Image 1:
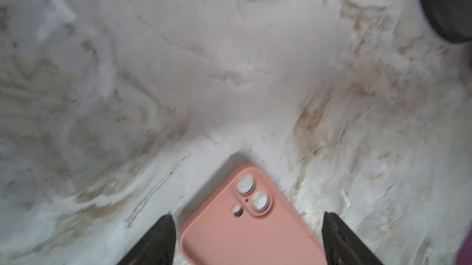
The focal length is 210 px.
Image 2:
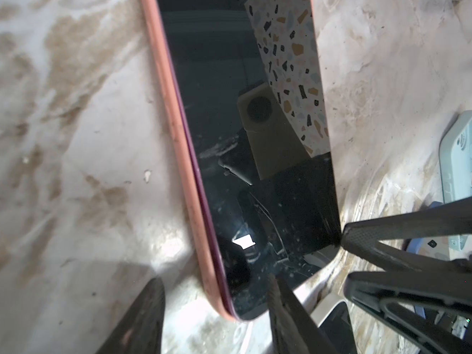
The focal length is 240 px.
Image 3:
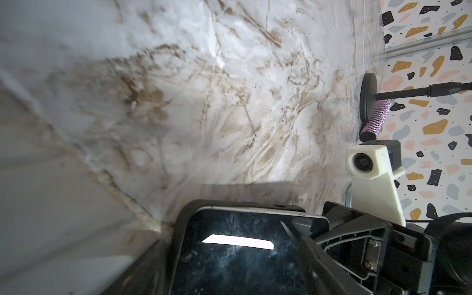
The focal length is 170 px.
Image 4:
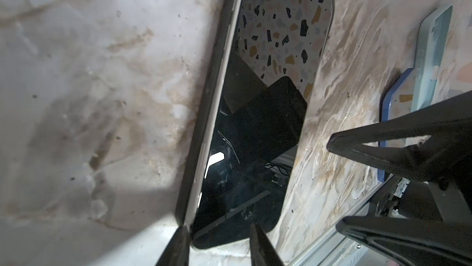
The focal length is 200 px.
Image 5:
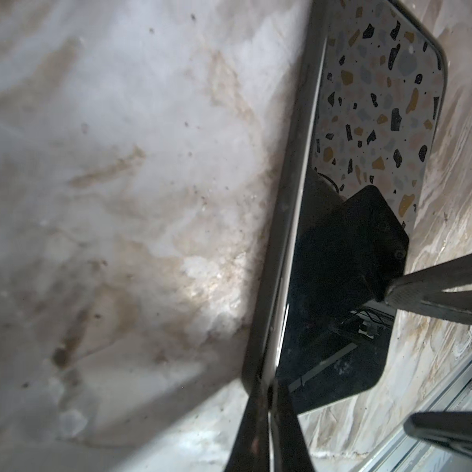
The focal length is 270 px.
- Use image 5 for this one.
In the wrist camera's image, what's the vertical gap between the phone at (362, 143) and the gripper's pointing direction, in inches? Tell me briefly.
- About 3.0in up.
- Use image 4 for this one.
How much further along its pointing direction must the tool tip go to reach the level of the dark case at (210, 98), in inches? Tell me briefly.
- Roughly 1.5in ahead of the tips.
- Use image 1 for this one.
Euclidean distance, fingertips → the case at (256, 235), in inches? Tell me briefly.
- Something like 3.3in.
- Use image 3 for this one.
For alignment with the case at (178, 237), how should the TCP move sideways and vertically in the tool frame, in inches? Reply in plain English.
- Needs 1.2in to the left and 0.2in up to point at the case at (178, 237).
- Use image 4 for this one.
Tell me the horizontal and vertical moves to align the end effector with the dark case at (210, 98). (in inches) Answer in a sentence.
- The move is 0.2in to the left and 2.1in up.
